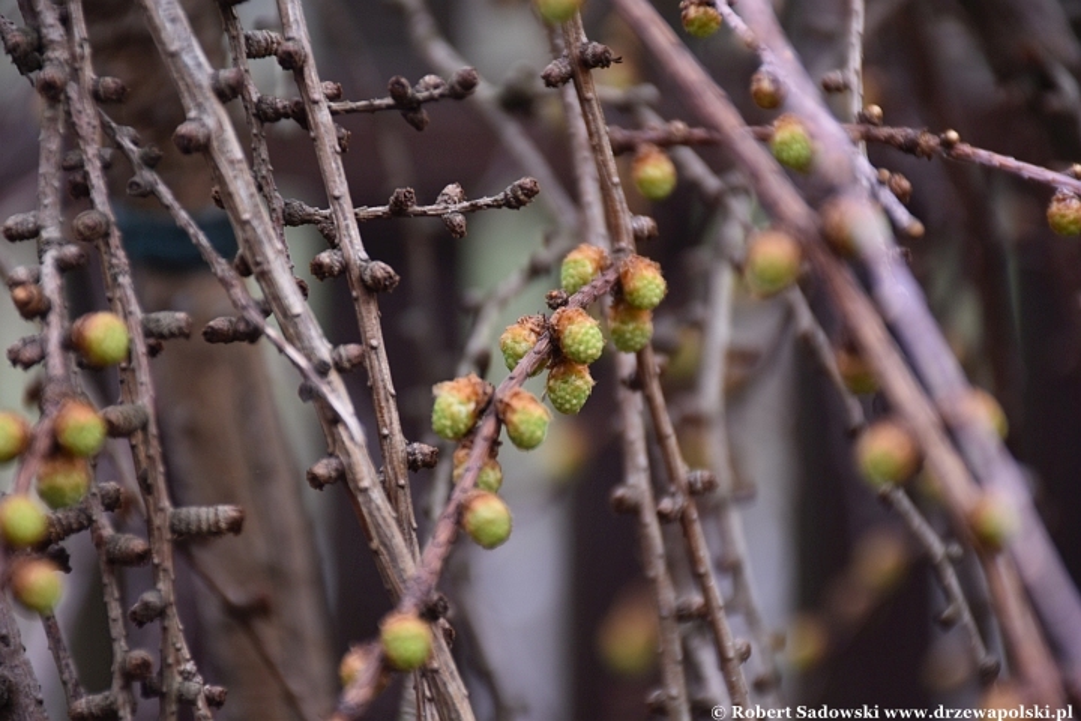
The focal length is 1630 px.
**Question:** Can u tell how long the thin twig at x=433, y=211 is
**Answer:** roughly 2.6 cm

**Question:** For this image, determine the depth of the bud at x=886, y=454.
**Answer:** roughly 15.0 cm

